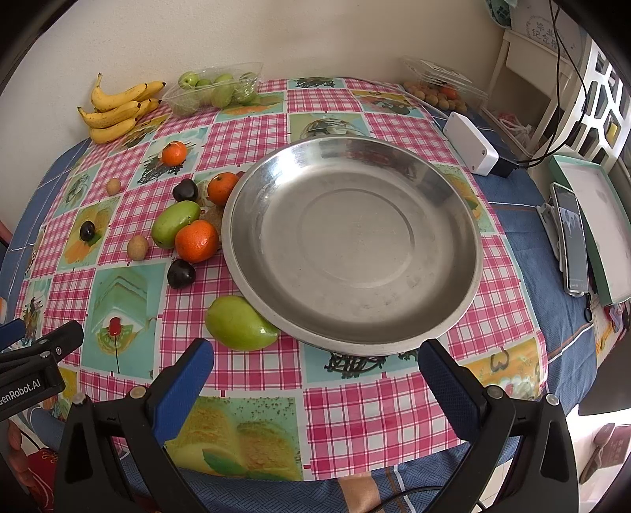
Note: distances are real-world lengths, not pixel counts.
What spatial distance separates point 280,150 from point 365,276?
0.16 m

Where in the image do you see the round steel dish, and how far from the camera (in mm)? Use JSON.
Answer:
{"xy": [453, 197], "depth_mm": 215}

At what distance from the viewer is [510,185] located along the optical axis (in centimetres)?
27.6

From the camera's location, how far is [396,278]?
8.01 inches

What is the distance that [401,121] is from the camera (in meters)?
0.33

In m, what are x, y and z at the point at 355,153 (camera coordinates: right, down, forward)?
(0.048, -0.137, 0.257)

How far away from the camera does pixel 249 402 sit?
6.11 inches

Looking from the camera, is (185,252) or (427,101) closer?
(185,252)

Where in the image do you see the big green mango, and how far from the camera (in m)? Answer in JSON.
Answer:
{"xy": [238, 323], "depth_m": 0.154}

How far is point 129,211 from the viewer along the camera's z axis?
0.24m

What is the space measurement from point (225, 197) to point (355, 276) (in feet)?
0.48

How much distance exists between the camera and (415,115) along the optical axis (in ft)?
1.10

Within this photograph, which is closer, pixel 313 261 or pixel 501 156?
pixel 313 261

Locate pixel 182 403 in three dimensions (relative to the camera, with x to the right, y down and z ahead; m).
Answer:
(-0.049, 0.049, 0.070)

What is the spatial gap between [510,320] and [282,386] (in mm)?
225

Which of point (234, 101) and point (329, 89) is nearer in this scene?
point (234, 101)

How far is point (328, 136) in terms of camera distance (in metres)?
0.24

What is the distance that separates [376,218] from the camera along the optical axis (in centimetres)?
23.3

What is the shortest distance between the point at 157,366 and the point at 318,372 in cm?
13.7
